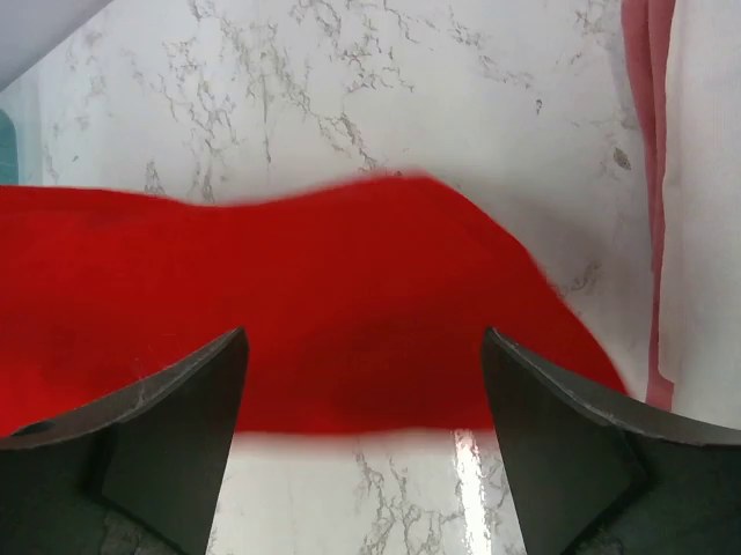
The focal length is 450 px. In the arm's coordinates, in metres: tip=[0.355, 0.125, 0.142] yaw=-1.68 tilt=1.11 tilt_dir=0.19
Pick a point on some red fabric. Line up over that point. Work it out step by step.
Red fabric: pixel (646, 17)
Where the gripper would land: (482, 345)
Error right in the image ≈ 0.094 m
Error up in the image ≈ 0.129 m
Image right, in the arm's axes = (cos(yaw), sin(yaw)) = (cos(-1.68), sin(-1.68)) = (-0.109, -0.994)
Image up, in the arm's axes = (-sin(yaw), cos(yaw)) = (0.994, -0.109)
Move = error right × image right + error up × image up = 0.094 × (-0.109, -0.994) + 0.129 × (0.994, -0.109) = (0.118, -0.107) m
New position = tip + move = (0.355, 0.125) + (0.118, -0.107) = (0.473, 0.018) m
Length of the move = √(0.118² + (-0.107)²) = 0.159 m
Already lined up (within 0.02 m)? 0.159 ≥ 0.02, so no
